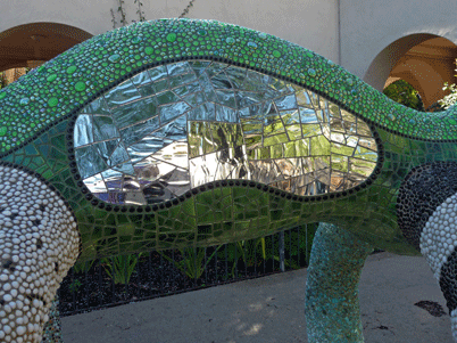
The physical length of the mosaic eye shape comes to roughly 1.12 m.
